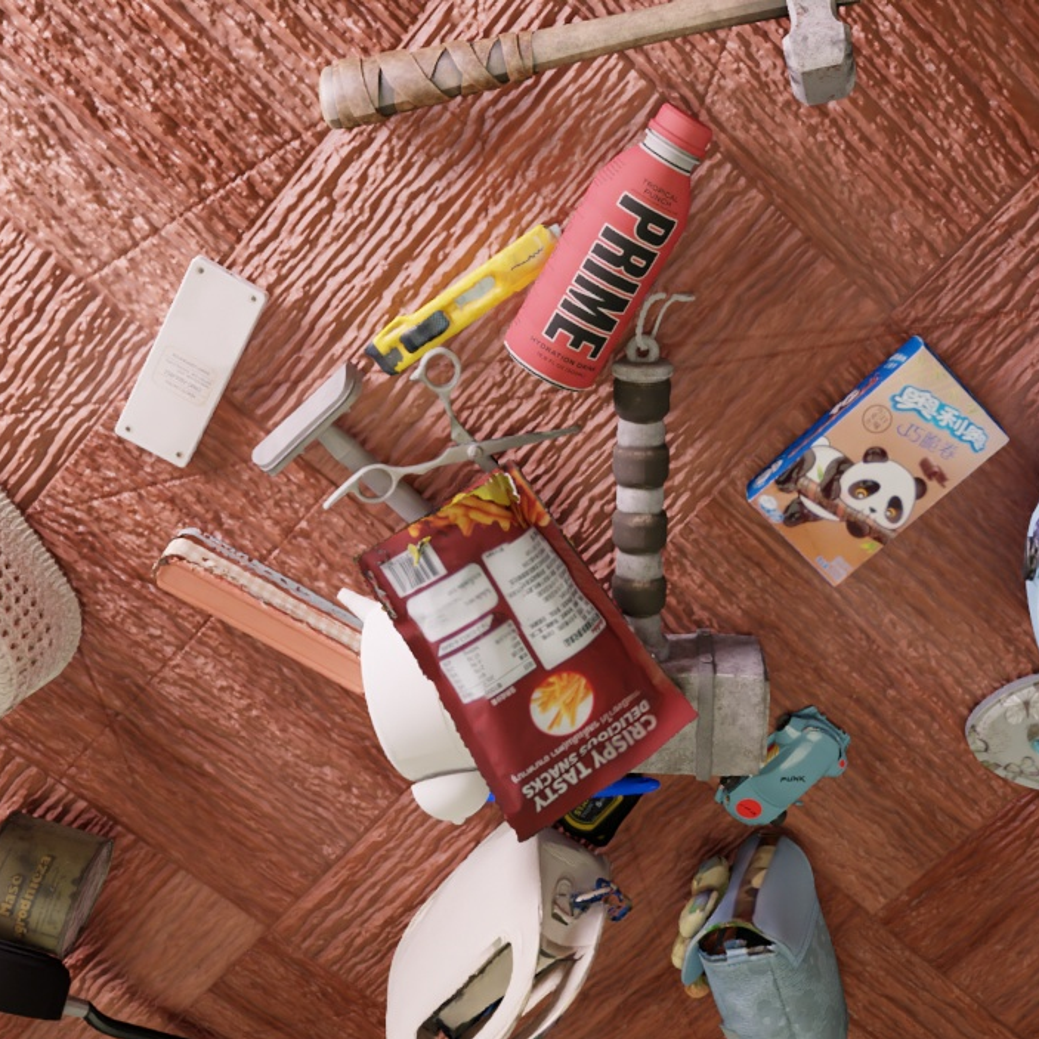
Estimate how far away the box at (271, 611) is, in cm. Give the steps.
Edge pixels: (162, 550), (359, 656)
Real size parallel to the image plane ≈ 15.4 cm
Size in the image = sqrt((359 - 162)^2 + (656 - 550)^2) = 224 px
Focal length ≈ 1360 px
Distance from the camera = focal length * real size / size in the image = 1360 * 15.4 / 224 = 93.5 cm
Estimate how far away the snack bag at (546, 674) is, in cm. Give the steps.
Edge pixels: (435, 513), (614, 781)
Real size parallel to the image plane ≈ 19.9 cm
Size in the image = sqrt((614 - 435)^2 + (781 - 513)^2) = 322 px
Distance from the camera = focal length * real size / size in the image = 1360 * 19.9 / 322 = 84.0 cm
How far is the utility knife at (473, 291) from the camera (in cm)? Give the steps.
Edge pixels: (374, 361), (558, 235)
Real size parallel to the image plane ≈ 14.1 cm
Size in the image = sqrt((558 - 374)^2 + (361 - 235)^2) = 223 px
Distance from the camera = focal length * real size / size in the image = 1360 * 14.1 / 223 = 86.0 cm
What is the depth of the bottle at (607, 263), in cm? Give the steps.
Edge pixels: (689, 114), (542, 380)
Real size parallel to the image plane ≈ 18.4 cm
Size in the image = sqrt((689 - 542)^2 + (380 - 114)^2) = 304 px
Distance from the camera = focal length * real size / size in the image = 1360 * 18.4 / 304 = 82.3 cm
